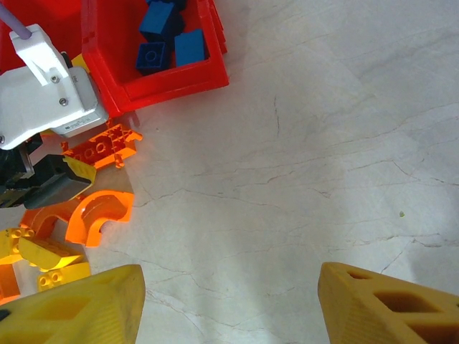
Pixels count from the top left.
What is the fingertip distance to the blue legos at pixel (166, 36)?
=> 0.295 metres
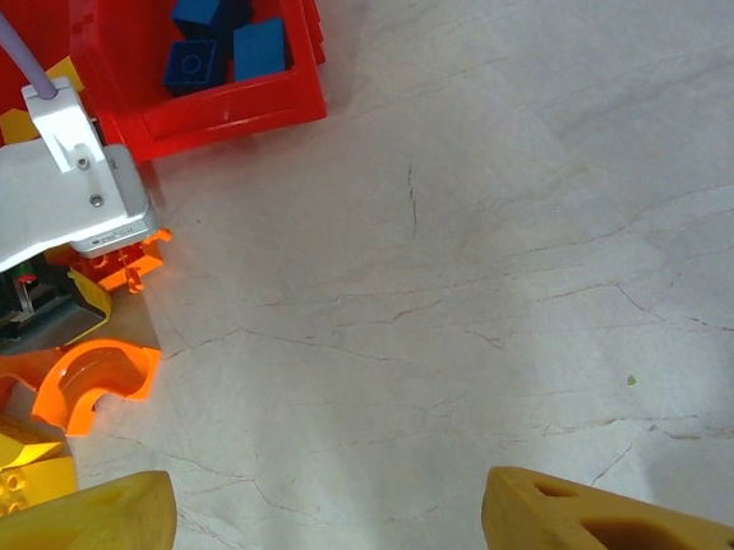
What is the fingertip distance to the yellow brick?
=> 0.272 metres
